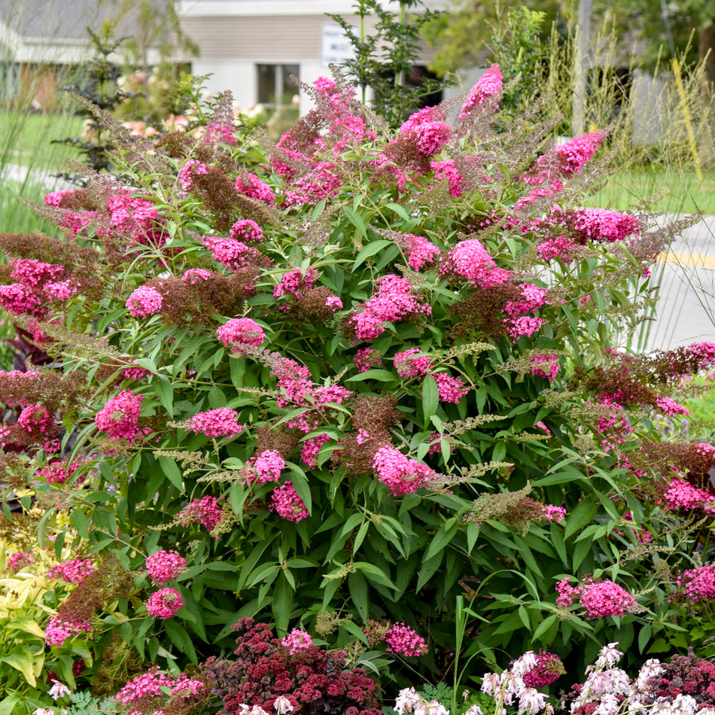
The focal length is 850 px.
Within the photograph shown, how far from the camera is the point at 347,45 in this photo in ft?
27.1

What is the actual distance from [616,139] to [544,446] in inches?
100

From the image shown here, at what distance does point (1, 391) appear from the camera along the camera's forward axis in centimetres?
267

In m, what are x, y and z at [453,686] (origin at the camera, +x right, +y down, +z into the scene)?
(0.31, 1.07, 2.79)

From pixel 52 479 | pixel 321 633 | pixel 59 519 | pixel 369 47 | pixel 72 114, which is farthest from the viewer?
pixel 72 114

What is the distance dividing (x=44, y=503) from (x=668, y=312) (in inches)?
303

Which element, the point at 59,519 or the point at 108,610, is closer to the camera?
the point at 108,610

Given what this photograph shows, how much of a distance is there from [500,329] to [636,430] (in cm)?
94

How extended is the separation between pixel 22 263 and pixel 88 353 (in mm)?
572

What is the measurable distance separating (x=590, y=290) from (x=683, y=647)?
1.20 meters

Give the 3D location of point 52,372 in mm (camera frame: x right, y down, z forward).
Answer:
(-1021, 52, 2848)

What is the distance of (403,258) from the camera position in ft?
9.54

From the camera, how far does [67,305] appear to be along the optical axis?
302 centimetres

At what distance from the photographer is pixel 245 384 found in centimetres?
266

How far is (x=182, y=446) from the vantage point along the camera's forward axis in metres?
2.68

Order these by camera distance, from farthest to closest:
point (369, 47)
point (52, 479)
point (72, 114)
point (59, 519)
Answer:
1. point (72, 114)
2. point (369, 47)
3. point (59, 519)
4. point (52, 479)

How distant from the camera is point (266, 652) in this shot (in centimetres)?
224

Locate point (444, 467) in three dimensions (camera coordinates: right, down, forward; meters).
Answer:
(0.28, 0.35, 2.74)

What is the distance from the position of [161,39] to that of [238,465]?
12355 millimetres

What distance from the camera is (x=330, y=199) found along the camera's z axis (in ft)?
9.91

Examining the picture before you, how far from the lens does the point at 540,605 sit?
98.7 inches

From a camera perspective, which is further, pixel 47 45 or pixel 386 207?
pixel 47 45

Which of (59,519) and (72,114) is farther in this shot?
(72,114)
